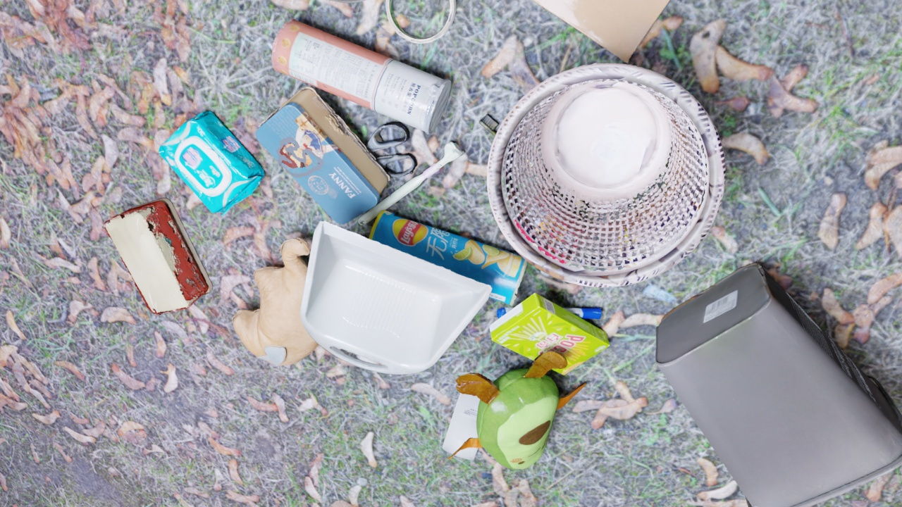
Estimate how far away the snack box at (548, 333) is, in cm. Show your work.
Edges: (489, 328), (609, 345)
Physical span ≈ 16.3 cm
Apparent span = √((609 − 489)² + (345 − 328)²) = 121 px
Focal length ≈ 650 px
Distance from the camera = focal length × physical span / apparent span = 650 × 16.3 / 121 = 87.6 cm
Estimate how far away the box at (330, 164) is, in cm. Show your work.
Edges: (279, 108), (372, 208)
Physical span ≈ 17.9 cm
Apparent span = √((372 − 279)² + (208 − 108)²) = 137 px
Distance from the camera = focal length × physical span / apparent span = 650 × 17.9 / 137 = 84.9 cm
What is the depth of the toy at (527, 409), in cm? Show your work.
Edges: (455, 384), (585, 384)
Physical span ≈ 18.3 cm
Apparent span = 585 − 455 = 130 px
Distance from the camera = focal length × physical span / apparent span = 650 × 18.3 / 130 = 91.5 cm
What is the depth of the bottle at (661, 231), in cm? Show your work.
Edges: (617, 242), (707, 191)
Physical span ≈ 12.8 cm
Apparent span = √((707 − 617)² + (242 − 191)²) = 103 px
Distance from the camera = focal length × physical span / apparent span = 650 × 12.8 / 103 = 80.8 cm
